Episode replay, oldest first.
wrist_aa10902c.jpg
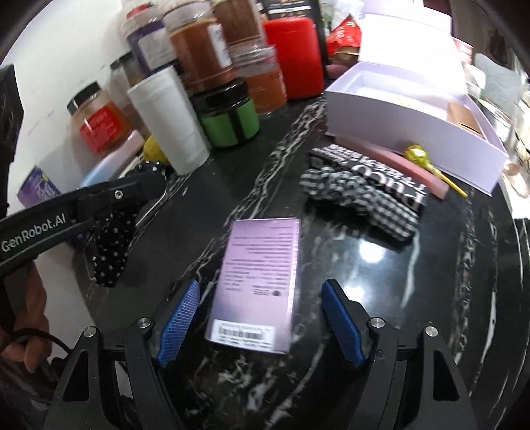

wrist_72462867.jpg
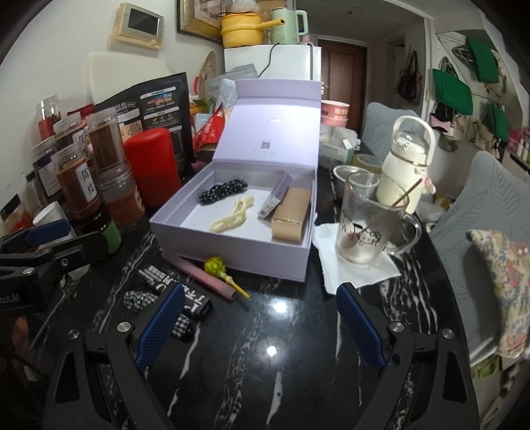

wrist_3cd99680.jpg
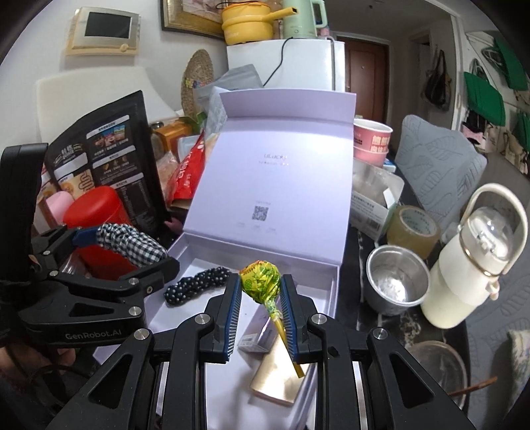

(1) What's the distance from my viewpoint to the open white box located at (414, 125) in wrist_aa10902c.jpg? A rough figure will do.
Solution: Roughly 0.14 m.
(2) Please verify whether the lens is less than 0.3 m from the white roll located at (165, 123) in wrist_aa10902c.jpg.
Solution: Yes
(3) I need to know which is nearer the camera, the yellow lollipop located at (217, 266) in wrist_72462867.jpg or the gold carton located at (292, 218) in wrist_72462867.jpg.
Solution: The yellow lollipop.
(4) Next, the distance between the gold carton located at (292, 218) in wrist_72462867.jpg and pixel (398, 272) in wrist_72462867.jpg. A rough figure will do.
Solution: approx 0.18 m
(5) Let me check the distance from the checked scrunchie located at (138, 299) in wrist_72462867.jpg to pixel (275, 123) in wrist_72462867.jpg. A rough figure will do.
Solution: It's about 0.43 m.
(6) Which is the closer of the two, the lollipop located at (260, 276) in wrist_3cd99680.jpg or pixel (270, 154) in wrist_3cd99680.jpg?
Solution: The lollipop located at (260, 276) in wrist_3cd99680.jpg is nearer.
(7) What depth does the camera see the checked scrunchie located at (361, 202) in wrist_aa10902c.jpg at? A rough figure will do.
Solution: The depth is 0.13 m.
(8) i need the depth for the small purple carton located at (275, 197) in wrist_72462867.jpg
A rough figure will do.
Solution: The depth is 0.31 m.
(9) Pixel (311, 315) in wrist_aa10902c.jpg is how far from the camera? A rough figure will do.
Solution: The depth is 0.12 m.
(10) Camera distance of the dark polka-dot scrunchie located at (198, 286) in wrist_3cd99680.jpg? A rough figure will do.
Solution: I'd estimate 0.25 m.
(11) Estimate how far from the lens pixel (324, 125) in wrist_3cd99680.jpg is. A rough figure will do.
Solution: 0.28 m from the camera.
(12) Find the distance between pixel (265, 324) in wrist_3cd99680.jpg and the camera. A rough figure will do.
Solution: Looks like 0.18 m.
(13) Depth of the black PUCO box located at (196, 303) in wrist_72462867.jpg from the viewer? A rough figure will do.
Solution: Roughly 0.21 m.
